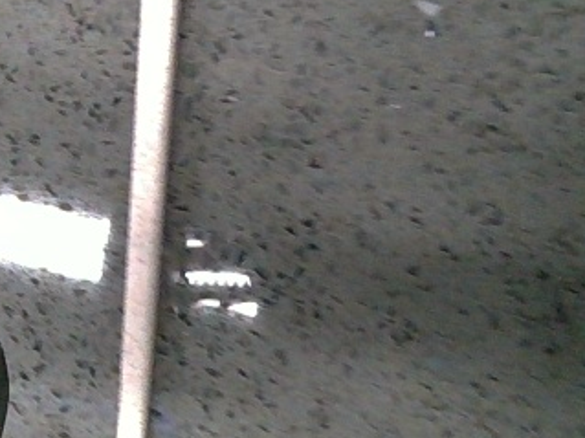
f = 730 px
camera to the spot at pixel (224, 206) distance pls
approximately 14.5 cm

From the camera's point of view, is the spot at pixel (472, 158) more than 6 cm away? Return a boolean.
true

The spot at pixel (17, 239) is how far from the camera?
approximately 14.7 cm

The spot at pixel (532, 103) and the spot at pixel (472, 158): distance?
approximately 1.5 cm

